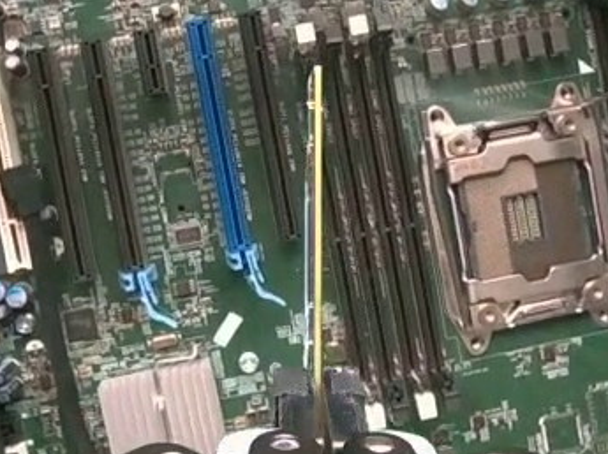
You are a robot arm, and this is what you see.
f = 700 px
The motherboard near (170, 210) sits 27.2 cm from the camera.
From where the picture was taken, the spot at (131, 366) is about 27.7 cm away.
Relative to the camera, the spot at (148, 321) sits at a depth of 27.6 cm.
The spot at (55, 50) lies at roughly 26.0 cm from the camera.
The spot at (559, 16) appears at a camera distance of 28.3 cm.
In the real scene, the spot at (386, 83) and the motherboard near (170, 210) are separated by 9.9 cm, point to point.
